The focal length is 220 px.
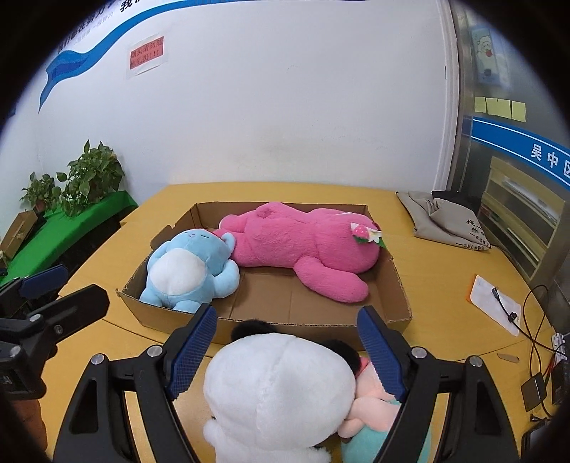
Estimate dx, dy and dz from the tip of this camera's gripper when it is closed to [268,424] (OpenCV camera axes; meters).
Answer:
(-0.017, 0.112, 0.009)

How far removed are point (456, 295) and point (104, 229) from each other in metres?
1.435

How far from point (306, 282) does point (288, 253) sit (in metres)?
0.062

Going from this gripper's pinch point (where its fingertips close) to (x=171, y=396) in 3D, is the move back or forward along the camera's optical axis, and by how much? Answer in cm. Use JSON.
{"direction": "back", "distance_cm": 7.3}

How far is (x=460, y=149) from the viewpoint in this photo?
664 millimetres

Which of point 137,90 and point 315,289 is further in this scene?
point 137,90

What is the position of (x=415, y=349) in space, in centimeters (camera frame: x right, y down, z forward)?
(5.5, 4.4, 7.4)

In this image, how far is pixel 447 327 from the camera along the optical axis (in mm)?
295

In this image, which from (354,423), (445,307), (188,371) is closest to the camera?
(188,371)

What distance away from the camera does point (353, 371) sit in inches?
8.12

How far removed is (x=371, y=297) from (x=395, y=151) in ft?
2.299

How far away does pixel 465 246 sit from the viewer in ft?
1.600

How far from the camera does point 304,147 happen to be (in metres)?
0.790

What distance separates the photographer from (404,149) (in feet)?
2.503

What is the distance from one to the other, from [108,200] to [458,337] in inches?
55.50

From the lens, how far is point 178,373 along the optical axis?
6.6cm

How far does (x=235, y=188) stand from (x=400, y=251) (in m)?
0.623

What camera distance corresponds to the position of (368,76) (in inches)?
23.72

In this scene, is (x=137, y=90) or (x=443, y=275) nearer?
(x=443, y=275)

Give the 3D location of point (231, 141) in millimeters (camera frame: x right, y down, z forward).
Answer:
(-219, -415, 774)

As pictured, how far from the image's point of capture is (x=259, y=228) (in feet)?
1.300

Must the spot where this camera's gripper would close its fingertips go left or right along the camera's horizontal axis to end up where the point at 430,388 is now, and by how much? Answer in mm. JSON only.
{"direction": "right", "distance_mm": 49}

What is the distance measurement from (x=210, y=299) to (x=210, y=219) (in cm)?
27.5

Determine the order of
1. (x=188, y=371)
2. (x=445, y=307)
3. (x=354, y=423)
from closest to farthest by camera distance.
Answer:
(x=188, y=371), (x=354, y=423), (x=445, y=307)

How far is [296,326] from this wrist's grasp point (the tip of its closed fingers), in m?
0.132

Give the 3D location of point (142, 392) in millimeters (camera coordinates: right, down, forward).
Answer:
(-49, 49, 49)

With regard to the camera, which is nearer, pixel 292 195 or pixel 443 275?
pixel 443 275
